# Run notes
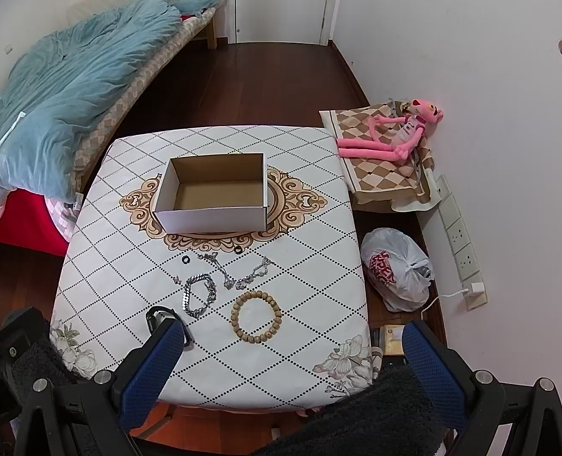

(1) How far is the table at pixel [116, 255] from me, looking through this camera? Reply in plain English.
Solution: The camera is 40.8 cm from the table at pixel [116, 255].
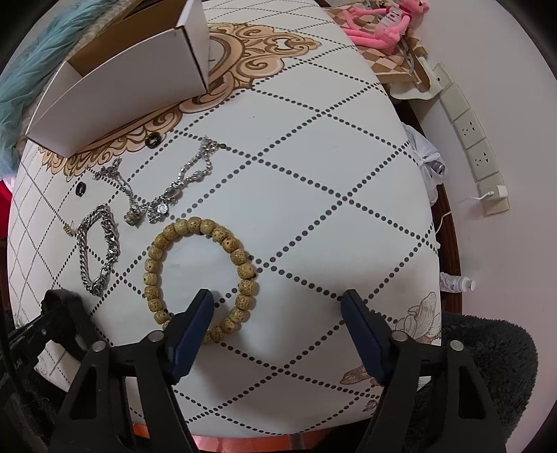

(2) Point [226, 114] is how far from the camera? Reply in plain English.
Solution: Looks like 13.7 cm.
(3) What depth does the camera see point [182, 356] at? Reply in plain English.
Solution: Its depth is about 7.0 cm.
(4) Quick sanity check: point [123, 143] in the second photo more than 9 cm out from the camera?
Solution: Yes.
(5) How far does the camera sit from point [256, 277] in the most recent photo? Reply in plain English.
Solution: That's 12.3 cm.
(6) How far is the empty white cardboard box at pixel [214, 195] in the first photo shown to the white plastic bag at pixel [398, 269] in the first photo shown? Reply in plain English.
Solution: About 55.2 cm, straight-line.
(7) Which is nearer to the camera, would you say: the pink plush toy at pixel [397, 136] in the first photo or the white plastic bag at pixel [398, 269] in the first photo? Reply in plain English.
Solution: The white plastic bag is closer.
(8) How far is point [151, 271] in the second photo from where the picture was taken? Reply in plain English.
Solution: Roughly 11.9 cm from the viewpoint.
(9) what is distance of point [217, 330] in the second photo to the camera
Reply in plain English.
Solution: Its depth is about 11.4 cm.
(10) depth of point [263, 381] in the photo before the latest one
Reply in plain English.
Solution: The camera is 31.9 cm from point [263, 381] in the photo before the latest one.
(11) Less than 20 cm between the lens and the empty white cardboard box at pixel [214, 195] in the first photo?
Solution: No.
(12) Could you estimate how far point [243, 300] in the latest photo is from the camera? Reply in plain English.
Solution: About 11.5 cm from the camera.
